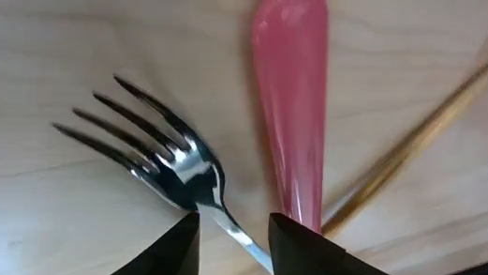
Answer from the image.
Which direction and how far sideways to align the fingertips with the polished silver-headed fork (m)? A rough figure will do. 0.02 m left
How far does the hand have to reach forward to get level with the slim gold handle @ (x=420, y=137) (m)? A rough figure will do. 0.02 m
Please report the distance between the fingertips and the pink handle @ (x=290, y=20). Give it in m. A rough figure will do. 0.07 m
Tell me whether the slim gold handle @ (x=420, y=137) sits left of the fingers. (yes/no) No
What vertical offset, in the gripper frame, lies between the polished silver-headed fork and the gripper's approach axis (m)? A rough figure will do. 0.02 m up
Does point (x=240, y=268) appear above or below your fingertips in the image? Below
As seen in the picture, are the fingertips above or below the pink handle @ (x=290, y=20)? Below
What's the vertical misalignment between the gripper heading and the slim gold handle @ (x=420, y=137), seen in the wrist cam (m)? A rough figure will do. 0.03 m up
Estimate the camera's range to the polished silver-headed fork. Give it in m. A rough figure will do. 0.09 m
